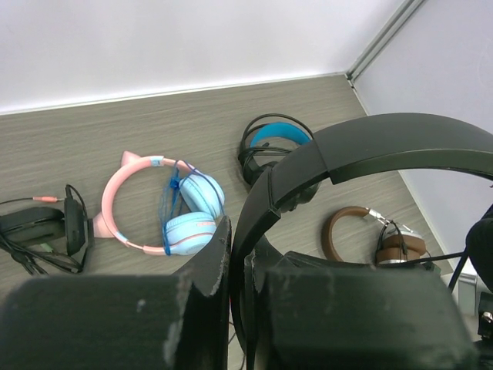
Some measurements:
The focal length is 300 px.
[request] What would you say the width of the headphones at (187, 233) is? In mm, please.
[reply] 198 mm.
